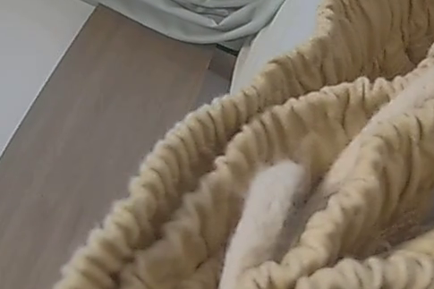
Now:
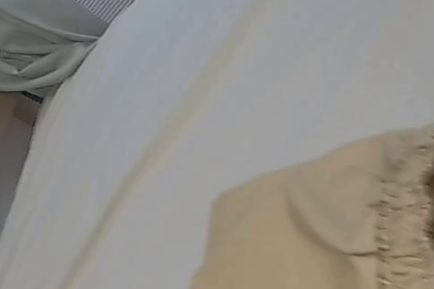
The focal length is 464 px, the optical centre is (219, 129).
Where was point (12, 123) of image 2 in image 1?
[209, 74]
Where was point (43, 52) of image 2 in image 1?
[237, 5]
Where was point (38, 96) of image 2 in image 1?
[232, 48]
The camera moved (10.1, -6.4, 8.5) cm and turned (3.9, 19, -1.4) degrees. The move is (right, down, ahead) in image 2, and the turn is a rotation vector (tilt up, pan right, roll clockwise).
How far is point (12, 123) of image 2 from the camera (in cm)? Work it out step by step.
In image 1: (209, 74)
Lens distortion: too large to triangulate
Depth ~ 123.2 cm
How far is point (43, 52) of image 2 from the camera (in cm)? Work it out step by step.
In image 1: (237, 5)
Lens distortion: too large to triangulate
Depth ~ 120.1 cm
